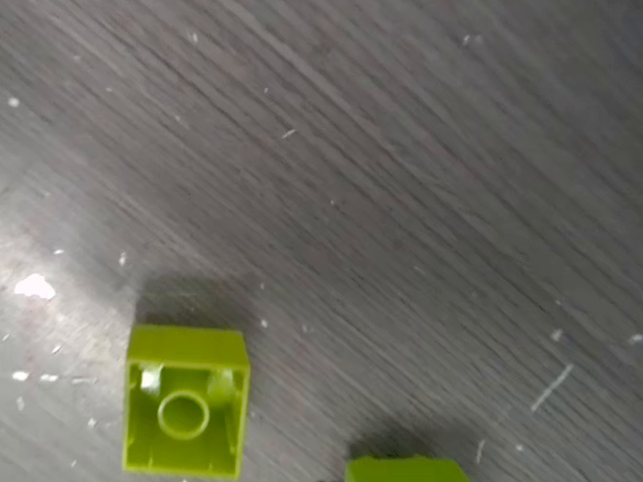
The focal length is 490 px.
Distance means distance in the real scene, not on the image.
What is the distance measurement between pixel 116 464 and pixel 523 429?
125mm

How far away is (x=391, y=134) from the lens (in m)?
0.142

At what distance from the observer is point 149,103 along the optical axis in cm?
12.2

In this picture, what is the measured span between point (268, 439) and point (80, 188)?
3.65 inches

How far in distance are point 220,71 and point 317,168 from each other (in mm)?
36

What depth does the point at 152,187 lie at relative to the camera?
12.8 cm

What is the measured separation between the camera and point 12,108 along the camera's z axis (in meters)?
0.112

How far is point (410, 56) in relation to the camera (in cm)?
13.8

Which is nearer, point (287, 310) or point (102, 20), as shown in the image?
point (102, 20)

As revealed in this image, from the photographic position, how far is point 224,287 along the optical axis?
141 mm

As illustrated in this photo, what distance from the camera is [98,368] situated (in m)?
0.138

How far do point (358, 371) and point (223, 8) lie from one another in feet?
0.339

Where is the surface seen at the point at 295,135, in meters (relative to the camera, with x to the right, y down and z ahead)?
(-0.008, -0.026, 0.135)

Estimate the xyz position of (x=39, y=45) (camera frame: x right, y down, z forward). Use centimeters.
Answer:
(-7.0, -4.7, 11.0)

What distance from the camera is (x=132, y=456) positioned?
0.125m

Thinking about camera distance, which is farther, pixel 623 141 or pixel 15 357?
pixel 623 141

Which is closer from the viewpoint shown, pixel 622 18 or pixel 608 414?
pixel 622 18

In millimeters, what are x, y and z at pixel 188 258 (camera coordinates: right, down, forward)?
(-37, 5, 136)

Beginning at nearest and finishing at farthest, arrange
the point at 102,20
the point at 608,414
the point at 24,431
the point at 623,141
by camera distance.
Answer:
1. the point at 102,20
2. the point at 24,431
3. the point at 623,141
4. the point at 608,414

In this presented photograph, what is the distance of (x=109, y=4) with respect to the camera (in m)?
0.113

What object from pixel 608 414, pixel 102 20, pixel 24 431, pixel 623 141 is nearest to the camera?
pixel 102 20

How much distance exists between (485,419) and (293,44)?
119mm

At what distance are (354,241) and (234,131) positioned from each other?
4.4 cm
